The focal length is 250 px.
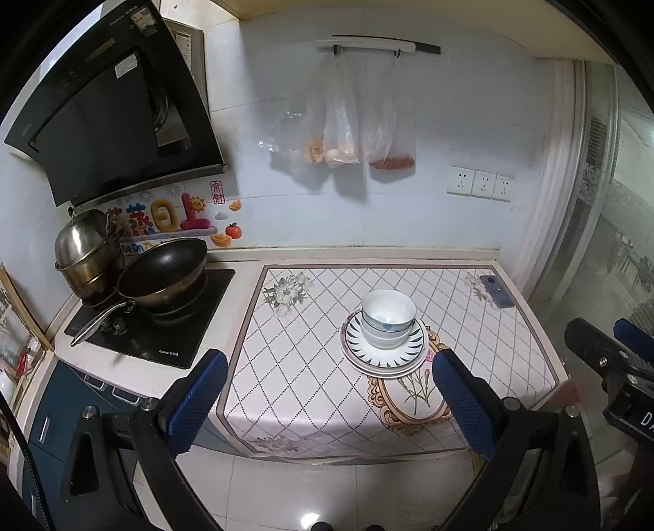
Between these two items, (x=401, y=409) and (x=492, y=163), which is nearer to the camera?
(x=401, y=409)

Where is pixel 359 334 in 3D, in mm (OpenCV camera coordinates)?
(73, 133, 561)

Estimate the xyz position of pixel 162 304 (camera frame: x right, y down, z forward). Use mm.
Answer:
(-433, 70, 544)

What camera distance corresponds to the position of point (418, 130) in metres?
0.58

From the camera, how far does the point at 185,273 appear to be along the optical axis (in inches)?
27.70

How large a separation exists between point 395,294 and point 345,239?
13.49 inches

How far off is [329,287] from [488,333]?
18.91 inches

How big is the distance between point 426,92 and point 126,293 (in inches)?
39.74

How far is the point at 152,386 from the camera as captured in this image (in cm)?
45.0

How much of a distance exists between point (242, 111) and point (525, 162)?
0.92 meters

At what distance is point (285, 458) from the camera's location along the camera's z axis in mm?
582

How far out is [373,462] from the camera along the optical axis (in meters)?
0.87

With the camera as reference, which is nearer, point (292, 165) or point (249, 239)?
point (292, 165)

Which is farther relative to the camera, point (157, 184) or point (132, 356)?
point (157, 184)

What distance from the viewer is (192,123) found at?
461 mm

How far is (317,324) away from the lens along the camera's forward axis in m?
0.63

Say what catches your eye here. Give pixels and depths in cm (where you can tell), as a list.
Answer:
- black wok (164, 278): 69.5 cm
- steel pot (84, 253)
- cooktop (151, 327): 59.1 cm
- blue phone (497, 290): 68.3 cm
- counter (311, 327): 61.5 cm

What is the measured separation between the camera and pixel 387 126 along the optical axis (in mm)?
541
